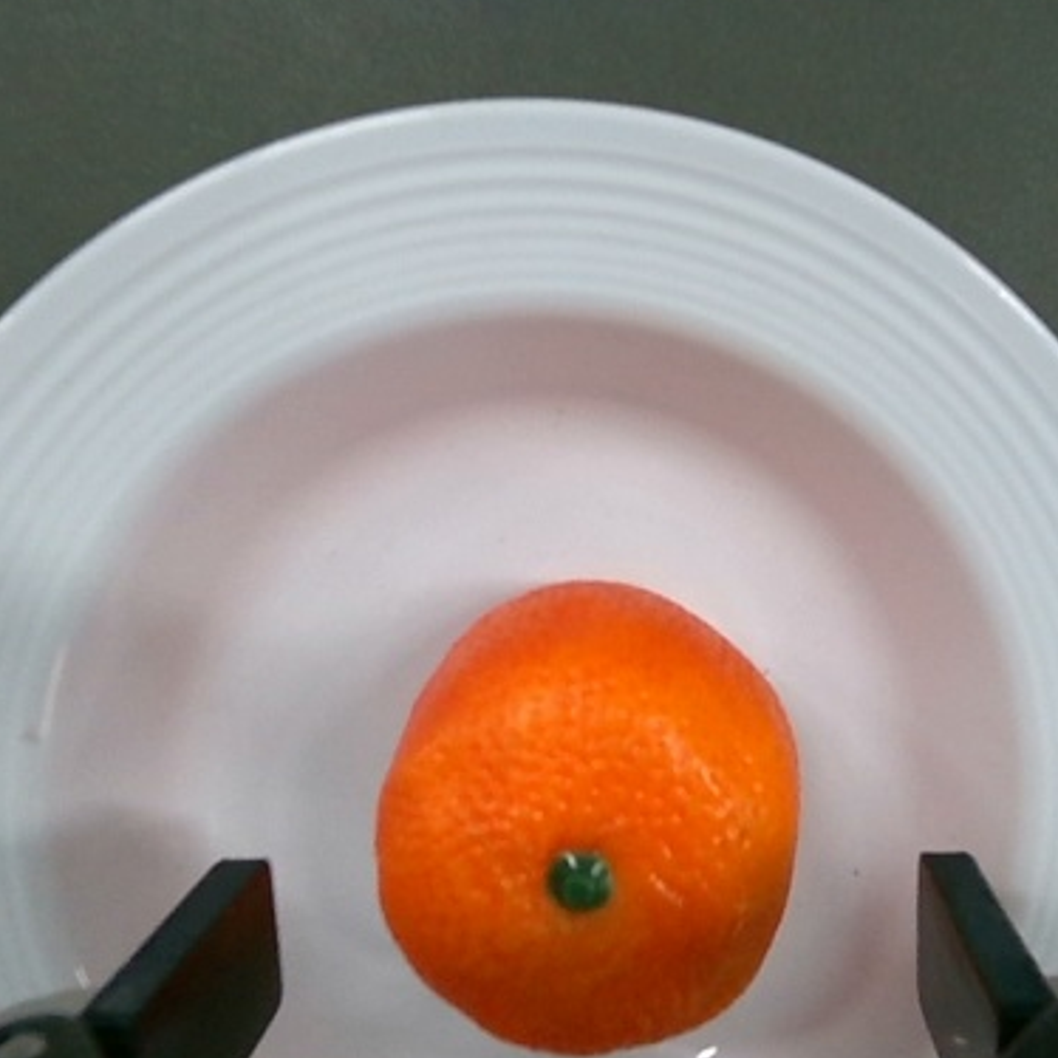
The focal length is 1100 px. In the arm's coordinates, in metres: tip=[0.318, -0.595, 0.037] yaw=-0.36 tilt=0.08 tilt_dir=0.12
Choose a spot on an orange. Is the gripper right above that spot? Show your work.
Orange: pixel (584, 813)
Where the gripper would land: (601, 927)
Error right in the picture ≈ -0.001 m
Error up in the picture ≈ 0.025 m
Picture right, in the arm's axes = (cos(yaw), sin(yaw)) = (cos(-0.36), sin(-0.36)) = (0.936, -0.352)
Picture up, in the arm's axes = (-sin(yaw), cos(yaw)) = (0.352, 0.936)
Move = error right * picture right + error up * picture up = -0.001 * (0.936, -0.352) + 0.025 * (0.352, 0.936) = (0.008, 0.024) m
Target = tip + move = (0.318, -0.595) + (0.008, 0.024) = (0.326, -0.571) m
Distance to move = sqrt(0.008^2 + 0.024^2) = 0.025 m
Lined up (within 0.02 m)? 0.025 >= 0.02, so no
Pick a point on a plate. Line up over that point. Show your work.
Plate: pixel (100, 428)
Where the gripper would land: (601, 927)
Error right in the picture ≈ -0.074 m
Error up in the picture ≈ 0.077 m
Picture right, in the arm's axes = (cos(yaw), sin(yaw)) = (cos(-0.36), sin(-0.36)) = (0.936, -0.352)
Picture up, in the arm's axes = (-sin(yaw), cos(yaw)) = (0.352, 0.936)
Move = error right * picture right + error up * picture up = -0.074 * (0.936, -0.352) + 0.077 * (0.352, 0.936) = (-0.042, 0.098) m
Target = tip + move = (0.318, -0.595) + (-0.042, 0.098) = (0.276, -0.497) m
Distance to move = sqrt((-0.042)^2 + 0.098^2) = 0.107 m
Lined up already (within 0.02 m)? 0.107 >= 0.02, so no
